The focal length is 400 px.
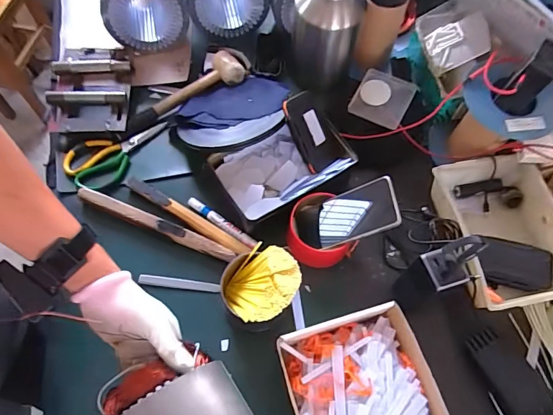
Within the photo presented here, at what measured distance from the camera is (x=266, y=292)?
52.7cm

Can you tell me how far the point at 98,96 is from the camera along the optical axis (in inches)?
28.32

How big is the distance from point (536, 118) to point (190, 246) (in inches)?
22.46

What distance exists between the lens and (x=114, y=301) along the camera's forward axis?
41.5cm

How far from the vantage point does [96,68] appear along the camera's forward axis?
0.76 meters

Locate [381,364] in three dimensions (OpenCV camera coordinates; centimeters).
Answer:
(14.1, 21.3, 52.2)

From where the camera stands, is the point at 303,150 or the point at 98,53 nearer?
the point at 303,150

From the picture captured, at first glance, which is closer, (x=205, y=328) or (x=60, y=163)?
(x=205, y=328)

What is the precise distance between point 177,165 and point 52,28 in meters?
1.30

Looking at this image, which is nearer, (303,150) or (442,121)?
(303,150)

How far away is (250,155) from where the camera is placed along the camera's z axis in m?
0.68

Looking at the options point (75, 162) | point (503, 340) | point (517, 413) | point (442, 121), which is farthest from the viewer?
point (442, 121)

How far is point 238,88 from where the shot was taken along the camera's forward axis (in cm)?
76.0

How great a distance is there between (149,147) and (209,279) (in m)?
0.28

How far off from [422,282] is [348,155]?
24.1 cm

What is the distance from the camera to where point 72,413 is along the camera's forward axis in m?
0.53

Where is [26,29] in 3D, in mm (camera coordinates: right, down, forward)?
(-993, -692, 1629)

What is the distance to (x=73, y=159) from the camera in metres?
0.69

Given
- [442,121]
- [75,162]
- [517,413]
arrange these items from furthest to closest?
[442,121]
[75,162]
[517,413]

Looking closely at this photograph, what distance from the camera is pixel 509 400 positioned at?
0.54 m

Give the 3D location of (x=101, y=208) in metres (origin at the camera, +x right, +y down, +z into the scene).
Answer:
(-0.291, 0.005, 0.660)

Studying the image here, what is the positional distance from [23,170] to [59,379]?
317 mm

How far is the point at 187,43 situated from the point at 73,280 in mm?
583
